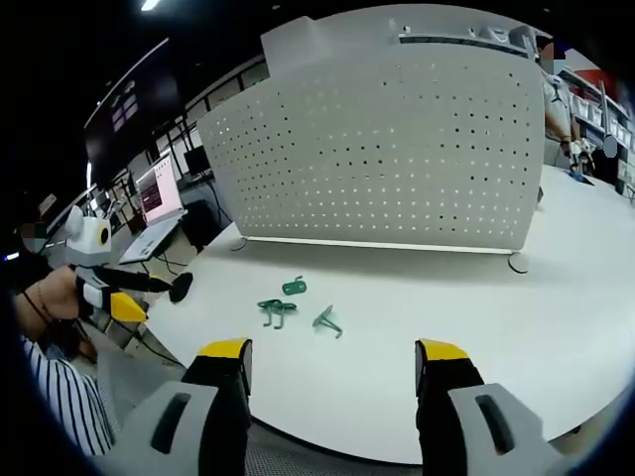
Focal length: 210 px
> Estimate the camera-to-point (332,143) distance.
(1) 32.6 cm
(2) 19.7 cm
(1)
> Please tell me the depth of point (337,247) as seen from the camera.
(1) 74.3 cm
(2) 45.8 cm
(2)
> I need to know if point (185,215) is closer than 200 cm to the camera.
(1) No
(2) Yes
(2)
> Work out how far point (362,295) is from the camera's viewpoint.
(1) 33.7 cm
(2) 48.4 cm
(1)
